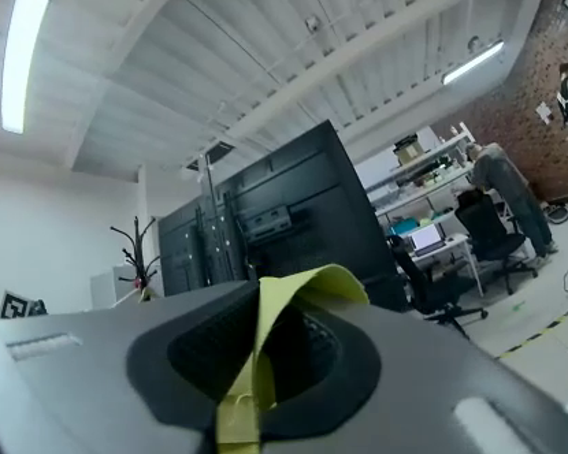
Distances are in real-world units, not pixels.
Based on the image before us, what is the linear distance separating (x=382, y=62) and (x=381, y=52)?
0.532 feet

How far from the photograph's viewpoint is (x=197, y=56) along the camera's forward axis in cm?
120.6

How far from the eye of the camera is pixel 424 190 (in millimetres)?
2540

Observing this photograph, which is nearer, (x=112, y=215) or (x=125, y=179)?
(x=112, y=215)

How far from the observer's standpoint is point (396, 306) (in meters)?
0.584

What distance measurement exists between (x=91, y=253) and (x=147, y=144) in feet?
4.637

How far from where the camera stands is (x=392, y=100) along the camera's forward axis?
2.634 meters

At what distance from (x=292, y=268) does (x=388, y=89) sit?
2964mm

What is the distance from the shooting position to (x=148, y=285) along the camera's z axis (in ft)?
3.575

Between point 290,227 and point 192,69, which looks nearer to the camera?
point 290,227

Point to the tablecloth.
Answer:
(248, 389)

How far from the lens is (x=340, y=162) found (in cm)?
67.2

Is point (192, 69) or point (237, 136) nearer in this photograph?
point (192, 69)

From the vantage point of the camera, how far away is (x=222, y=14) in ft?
3.044

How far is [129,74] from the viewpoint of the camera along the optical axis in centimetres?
109.6

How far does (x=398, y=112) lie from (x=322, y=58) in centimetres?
184.2

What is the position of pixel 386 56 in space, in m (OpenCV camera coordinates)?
(1.241, -1.837, 1.743)

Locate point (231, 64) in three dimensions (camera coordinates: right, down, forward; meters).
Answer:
(-0.430, -1.386, 1.395)
